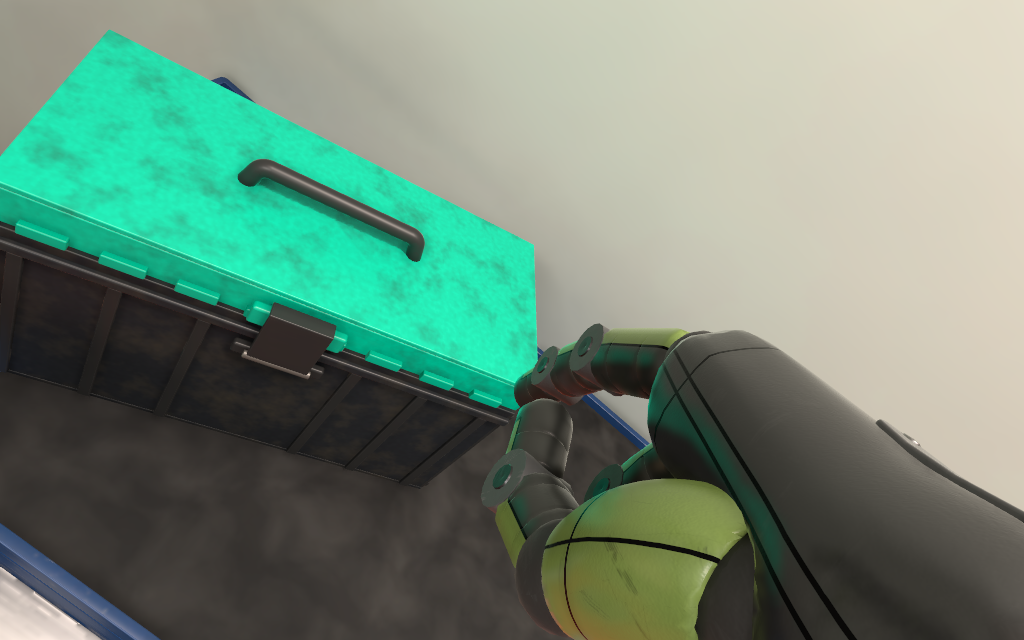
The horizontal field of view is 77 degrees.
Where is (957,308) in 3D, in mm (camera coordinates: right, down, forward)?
(392, -10, 570)

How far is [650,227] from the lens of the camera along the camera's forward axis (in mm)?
630

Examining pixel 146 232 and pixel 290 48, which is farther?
pixel 290 48

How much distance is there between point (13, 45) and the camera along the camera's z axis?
795 millimetres

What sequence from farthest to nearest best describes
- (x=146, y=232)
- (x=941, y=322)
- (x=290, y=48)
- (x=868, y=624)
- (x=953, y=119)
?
(x=290, y=48) > (x=941, y=322) > (x=953, y=119) > (x=146, y=232) > (x=868, y=624)

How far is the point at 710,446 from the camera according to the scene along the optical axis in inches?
4.24

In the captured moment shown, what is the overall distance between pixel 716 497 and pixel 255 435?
470 mm

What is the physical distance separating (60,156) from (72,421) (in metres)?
0.195

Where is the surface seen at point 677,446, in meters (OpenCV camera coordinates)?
(0.030, 0.023, 0.117)

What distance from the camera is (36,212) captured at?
33.6 cm

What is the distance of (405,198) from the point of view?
49.6 centimetres

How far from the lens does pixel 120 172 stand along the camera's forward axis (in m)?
0.364

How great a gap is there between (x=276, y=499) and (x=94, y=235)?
240 mm

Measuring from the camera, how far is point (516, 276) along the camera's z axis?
1.714 ft

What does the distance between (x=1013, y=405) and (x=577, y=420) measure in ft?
1.367

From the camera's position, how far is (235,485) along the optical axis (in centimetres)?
48.5

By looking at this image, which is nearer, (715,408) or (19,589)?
(715,408)

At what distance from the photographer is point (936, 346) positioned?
59.5cm

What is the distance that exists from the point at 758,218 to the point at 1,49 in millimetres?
920

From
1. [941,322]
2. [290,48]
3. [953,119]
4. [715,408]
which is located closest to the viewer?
[715,408]

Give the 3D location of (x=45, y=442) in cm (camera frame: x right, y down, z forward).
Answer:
(-31.0, 8.1, 43.0)

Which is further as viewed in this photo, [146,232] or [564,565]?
[146,232]
